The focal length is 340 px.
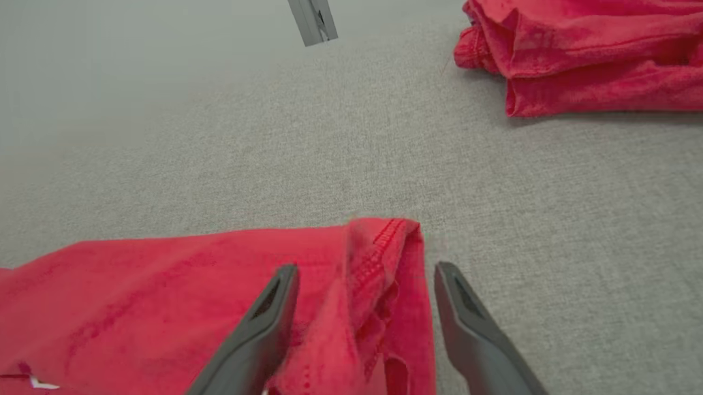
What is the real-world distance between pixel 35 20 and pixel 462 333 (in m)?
0.877

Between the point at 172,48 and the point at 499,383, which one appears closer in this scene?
the point at 499,383

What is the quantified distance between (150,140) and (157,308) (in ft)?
0.714

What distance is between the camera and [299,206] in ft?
0.642

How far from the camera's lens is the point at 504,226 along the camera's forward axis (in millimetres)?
155

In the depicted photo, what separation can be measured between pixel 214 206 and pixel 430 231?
0.137 metres

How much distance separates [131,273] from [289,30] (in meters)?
0.587

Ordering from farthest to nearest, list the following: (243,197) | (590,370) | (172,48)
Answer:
1. (172,48)
2. (243,197)
3. (590,370)

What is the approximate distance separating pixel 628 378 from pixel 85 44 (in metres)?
0.878

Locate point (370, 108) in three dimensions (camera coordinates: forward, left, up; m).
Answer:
(0.244, -0.013, 0.063)

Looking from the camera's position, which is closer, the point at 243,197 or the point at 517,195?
the point at 517,195

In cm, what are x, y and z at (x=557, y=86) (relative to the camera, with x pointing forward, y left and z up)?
(17.7, -10.8, 5.9)

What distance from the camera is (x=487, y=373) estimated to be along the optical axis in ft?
0.220

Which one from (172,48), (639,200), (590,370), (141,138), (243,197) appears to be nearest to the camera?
(590,370)

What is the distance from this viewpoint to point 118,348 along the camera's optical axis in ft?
0.461

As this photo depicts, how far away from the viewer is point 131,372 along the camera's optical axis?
0.437 ft

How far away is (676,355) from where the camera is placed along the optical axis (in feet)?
0.348

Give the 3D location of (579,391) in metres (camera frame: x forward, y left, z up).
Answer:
(0.109, -0.079, -0.067)

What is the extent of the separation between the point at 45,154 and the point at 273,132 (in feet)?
0.975

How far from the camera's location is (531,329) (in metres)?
0.125

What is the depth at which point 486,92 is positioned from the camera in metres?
0.221

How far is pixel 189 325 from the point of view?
5.55 inches
